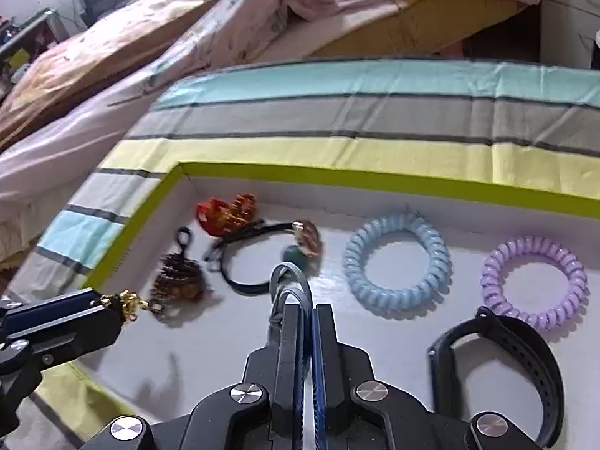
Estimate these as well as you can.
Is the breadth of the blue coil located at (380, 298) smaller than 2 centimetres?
No

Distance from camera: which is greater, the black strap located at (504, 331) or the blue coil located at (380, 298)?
The blue coil

